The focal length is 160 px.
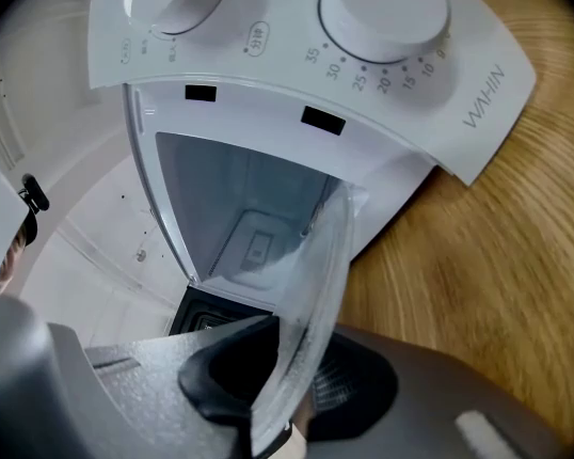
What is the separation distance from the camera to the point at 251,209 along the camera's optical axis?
48.6cm

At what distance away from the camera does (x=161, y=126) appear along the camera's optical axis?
0.309 feet

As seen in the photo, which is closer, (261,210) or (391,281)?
(391,281)

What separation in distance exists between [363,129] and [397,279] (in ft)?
0.37

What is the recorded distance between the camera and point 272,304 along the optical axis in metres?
0.31

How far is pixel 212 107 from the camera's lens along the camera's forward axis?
8.3 cm

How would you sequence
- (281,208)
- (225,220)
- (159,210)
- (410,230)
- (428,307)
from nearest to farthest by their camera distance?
(428,307), (410,230), (159,210), (225,220), (281,208)

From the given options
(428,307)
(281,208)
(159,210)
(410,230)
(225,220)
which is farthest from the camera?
(281,208)

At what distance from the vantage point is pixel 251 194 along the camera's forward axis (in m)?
0.46

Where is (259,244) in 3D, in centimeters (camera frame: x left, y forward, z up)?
(7.4, 43.4, -4.2)

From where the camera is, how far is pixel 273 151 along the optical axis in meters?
0.10

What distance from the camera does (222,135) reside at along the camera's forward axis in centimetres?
9.7

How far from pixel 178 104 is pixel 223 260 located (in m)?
0.33

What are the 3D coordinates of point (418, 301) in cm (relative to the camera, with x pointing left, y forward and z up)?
(-8.9, 8.4, -4.8)

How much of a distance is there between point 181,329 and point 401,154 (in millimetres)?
404

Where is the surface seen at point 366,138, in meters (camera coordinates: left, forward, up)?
(-0.047, 0.083, 0.055)

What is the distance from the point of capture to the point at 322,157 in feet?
0.32

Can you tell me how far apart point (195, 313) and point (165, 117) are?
0.33 m

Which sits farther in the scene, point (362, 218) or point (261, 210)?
point (261, 210)

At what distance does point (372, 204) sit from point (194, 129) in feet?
0.46

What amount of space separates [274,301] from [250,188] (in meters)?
0.30

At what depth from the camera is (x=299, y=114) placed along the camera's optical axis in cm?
8.1

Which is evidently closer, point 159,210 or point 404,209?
point 404,209
